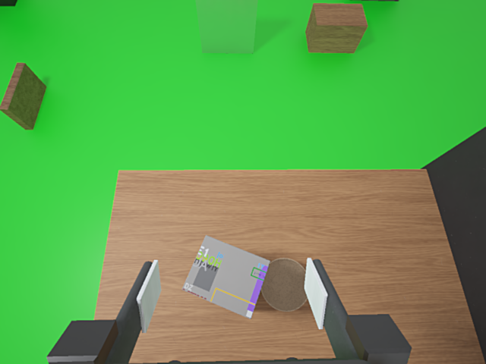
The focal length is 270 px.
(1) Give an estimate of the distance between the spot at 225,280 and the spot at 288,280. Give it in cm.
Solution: roughly 25 cm
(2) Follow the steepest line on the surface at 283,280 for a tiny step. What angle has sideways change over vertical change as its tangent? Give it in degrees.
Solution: roughly 90 deg
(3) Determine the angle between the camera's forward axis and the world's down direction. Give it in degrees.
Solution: roughly 22 deg
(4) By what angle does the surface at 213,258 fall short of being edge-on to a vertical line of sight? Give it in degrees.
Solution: roughly 90 deg
